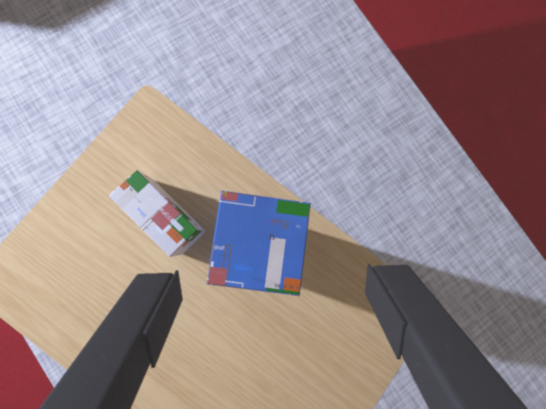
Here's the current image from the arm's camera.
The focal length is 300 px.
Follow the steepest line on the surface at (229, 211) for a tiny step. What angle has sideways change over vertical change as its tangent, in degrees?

90 deg

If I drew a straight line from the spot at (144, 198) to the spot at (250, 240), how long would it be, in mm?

160 mm

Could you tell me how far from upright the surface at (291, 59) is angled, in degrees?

90 deg

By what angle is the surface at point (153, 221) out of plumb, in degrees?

90 deg

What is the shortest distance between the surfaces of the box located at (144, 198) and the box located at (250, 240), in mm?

31 mm

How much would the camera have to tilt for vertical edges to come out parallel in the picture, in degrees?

82 deg

